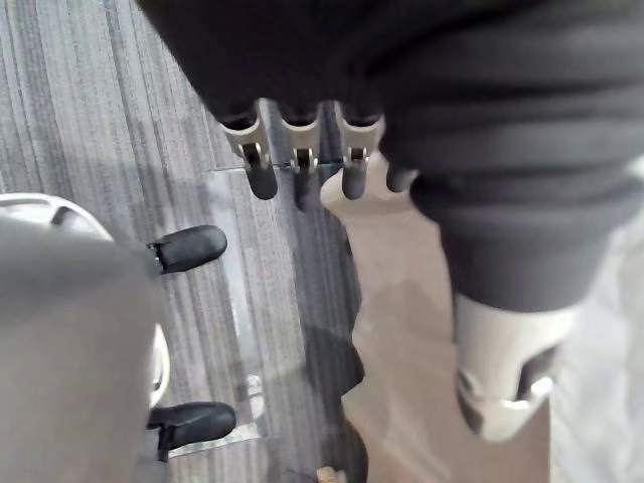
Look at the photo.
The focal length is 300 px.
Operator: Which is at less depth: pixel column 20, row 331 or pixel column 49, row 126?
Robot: pixel column 20, row 331
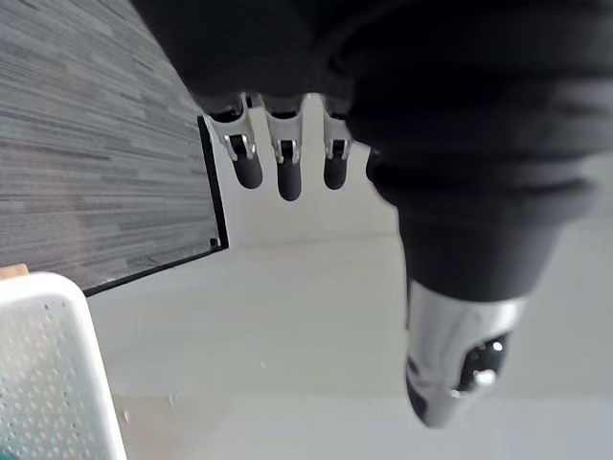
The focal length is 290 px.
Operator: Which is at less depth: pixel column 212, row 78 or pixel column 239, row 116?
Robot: pixel column 212, row 78
